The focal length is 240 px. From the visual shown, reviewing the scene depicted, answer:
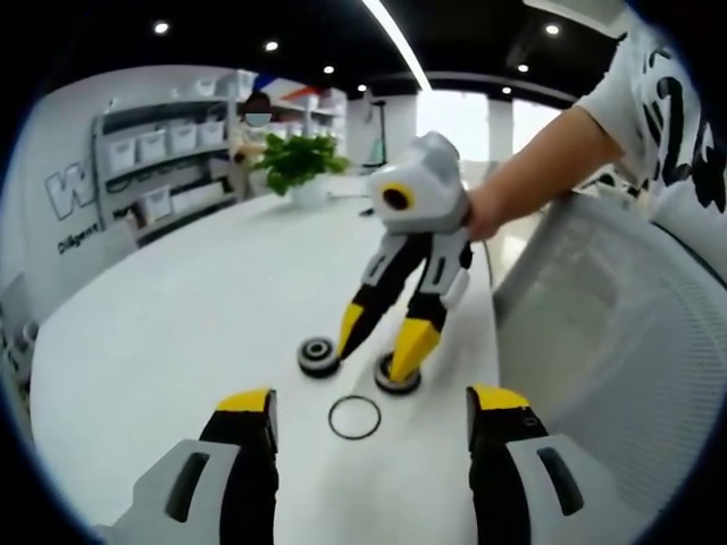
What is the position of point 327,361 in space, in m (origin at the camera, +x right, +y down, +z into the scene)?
(-0.039, 0.077, 0.213)

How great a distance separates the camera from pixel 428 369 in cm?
22.1

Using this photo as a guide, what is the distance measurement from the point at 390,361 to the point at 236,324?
0.211 m

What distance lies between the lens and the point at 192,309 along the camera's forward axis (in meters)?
0.312

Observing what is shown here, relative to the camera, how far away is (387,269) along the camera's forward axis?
0.217 m

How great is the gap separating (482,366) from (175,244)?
36.43 inches

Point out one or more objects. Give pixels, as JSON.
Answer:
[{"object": "ring", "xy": [353, 417]}]

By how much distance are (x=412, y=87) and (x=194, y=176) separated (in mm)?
4490

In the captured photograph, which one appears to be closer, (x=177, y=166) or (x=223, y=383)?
(x=223, y=383)

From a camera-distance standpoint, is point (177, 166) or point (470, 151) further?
point (470, 151)

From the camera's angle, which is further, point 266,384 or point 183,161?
point 183,161

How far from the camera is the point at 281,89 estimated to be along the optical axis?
2763mm

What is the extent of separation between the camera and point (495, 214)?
231 millimetres

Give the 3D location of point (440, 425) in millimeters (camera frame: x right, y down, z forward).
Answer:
(58, 120, 166)

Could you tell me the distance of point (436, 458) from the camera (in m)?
0.140

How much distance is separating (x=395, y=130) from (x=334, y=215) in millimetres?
4737

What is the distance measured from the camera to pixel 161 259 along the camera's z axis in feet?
1.729

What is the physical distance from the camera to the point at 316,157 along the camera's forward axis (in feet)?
2.443
